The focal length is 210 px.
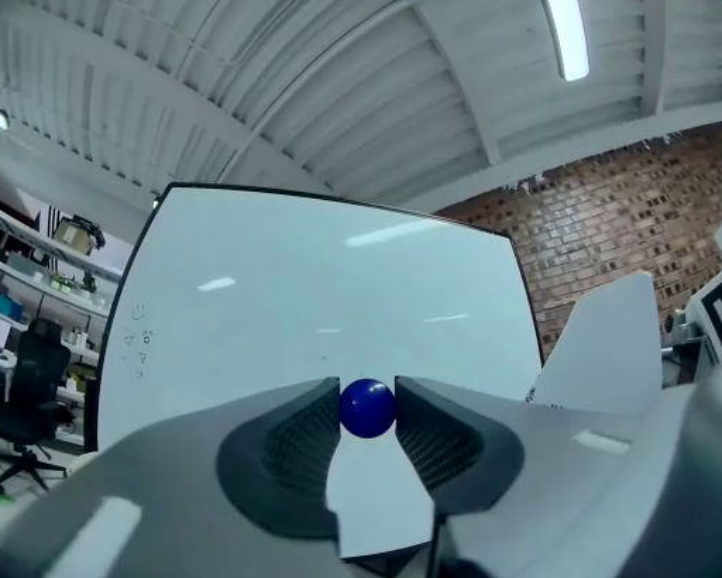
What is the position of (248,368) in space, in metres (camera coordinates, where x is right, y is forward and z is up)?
(-0.214, 0.372, -0.155)

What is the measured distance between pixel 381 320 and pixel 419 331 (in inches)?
3.70

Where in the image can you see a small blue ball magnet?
(370, 408)

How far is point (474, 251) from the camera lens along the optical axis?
60.1 centimetres

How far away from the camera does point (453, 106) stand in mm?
1140

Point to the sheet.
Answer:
(601, 336)

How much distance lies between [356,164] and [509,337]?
5.796 feet

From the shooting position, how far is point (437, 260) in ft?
1.820

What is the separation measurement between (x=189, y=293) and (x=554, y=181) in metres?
1.986

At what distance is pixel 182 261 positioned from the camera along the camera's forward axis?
0.406 meters

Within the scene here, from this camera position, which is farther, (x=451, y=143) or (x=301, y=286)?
(x=451, y=143)

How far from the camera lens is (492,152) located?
1.300 metres

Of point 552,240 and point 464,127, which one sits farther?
point 464,127

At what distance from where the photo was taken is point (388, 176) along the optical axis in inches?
70.88

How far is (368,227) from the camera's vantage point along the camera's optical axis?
54.1 centimetres

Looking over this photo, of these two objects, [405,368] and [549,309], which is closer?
[405,368]

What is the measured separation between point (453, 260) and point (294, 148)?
1697 mm

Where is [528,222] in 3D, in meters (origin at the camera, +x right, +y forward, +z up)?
(1.105, 1.140, 0.428)

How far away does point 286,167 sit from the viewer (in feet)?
5.463
